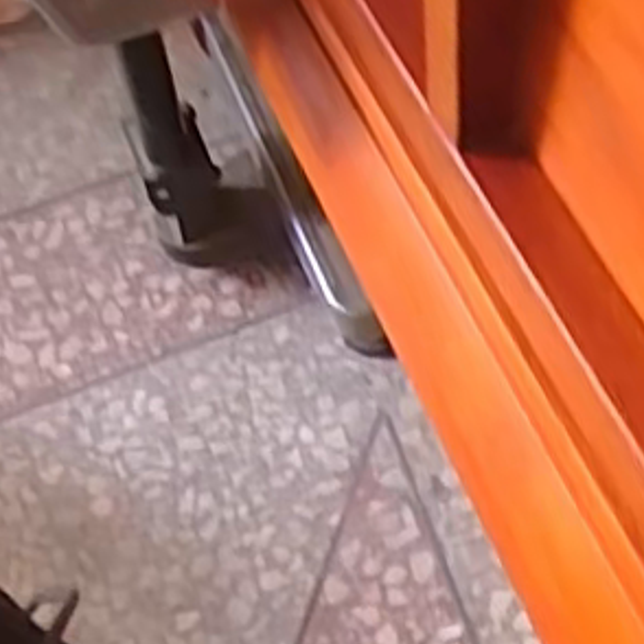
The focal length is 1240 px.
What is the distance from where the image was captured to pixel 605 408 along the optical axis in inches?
16.67

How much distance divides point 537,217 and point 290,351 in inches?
18.20

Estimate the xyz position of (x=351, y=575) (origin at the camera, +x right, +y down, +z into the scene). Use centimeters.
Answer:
(1.9, 16.3, 82.1)

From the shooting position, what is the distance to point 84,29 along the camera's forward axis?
61.1 cm

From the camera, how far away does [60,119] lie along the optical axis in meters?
1.04

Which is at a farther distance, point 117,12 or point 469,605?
point 469,605

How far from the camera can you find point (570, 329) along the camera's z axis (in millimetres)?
445

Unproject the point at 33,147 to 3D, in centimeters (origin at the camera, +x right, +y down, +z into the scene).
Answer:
(-24.2, -14.6, 103.2)

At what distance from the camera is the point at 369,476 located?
85.2 centimetres

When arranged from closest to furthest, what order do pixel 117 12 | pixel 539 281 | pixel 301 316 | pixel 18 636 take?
1. pixel 18 636
2. pixel 539 281
3. pixel 117 12
4. pixel 301 316

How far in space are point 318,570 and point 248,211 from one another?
0.836 feet

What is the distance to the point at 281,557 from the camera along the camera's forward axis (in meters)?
0.83

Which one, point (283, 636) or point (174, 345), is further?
point (174, 345)

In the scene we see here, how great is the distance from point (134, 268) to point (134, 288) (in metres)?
0.02

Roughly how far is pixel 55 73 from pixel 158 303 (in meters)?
0.26

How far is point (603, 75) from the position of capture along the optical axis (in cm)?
40.9

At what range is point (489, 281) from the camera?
1.664 feet

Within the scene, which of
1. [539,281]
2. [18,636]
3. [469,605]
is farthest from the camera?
[469,605]

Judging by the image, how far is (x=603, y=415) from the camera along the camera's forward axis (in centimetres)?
42.7

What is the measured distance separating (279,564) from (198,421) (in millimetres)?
120

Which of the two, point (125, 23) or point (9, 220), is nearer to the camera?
point (125, 23)

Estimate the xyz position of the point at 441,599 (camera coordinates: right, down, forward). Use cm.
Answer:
(7.6, 17.5, 80.5)

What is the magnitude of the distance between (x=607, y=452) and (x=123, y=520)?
48.9 centimetres
